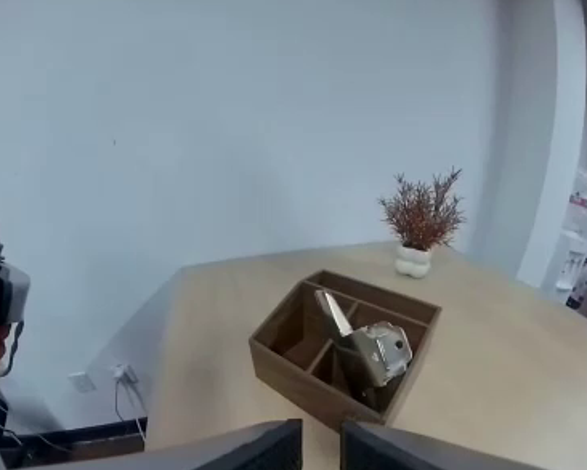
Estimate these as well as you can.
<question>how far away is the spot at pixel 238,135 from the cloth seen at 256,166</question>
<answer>No cloth in this image</answer>
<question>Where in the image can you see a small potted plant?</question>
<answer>422,218</answer>
